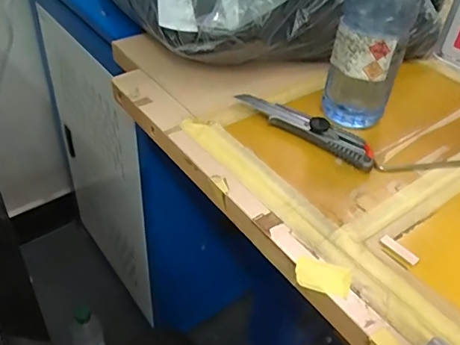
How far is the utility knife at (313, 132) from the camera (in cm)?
51.2
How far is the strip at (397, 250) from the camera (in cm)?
39.0
